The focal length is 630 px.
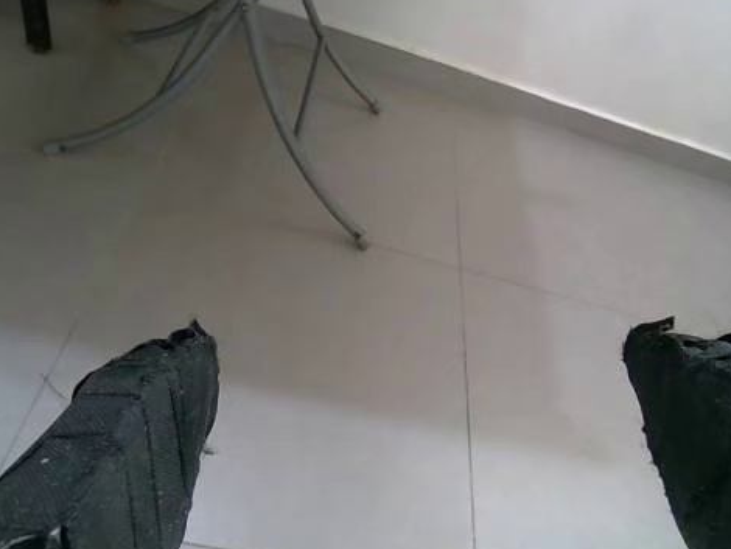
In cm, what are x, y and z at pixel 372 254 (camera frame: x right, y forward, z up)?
(1.4, 109.0, 3.4)

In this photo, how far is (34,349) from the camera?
79.1cm

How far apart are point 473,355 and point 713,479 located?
93.6 cm

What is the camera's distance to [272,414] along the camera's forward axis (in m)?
0.82

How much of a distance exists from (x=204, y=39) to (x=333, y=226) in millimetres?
574

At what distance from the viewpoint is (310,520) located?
75.2 centimetres

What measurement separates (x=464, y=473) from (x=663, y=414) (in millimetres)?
807

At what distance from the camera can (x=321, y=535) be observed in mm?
744

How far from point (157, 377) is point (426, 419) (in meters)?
0.84

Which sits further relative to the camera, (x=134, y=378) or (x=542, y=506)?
(x=542, y=506)

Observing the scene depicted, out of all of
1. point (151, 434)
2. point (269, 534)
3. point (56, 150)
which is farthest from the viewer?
point (56, 150)

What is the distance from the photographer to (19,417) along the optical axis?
73.0 centimetres

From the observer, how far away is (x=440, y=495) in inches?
32.36

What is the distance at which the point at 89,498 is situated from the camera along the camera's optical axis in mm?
61

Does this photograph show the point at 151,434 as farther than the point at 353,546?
No

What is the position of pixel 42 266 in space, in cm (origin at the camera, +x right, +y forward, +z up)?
(-44.7, 87.0, 1.0)

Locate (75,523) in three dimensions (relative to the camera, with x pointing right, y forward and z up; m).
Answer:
(-0.027, 0.059, -0.024)

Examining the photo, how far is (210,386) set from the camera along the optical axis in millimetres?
102

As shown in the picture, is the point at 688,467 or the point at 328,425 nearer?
the point at 688,467

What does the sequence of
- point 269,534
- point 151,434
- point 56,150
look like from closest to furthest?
point 151,434
point 269,534
point 56,150

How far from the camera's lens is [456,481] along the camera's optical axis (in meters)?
0.84
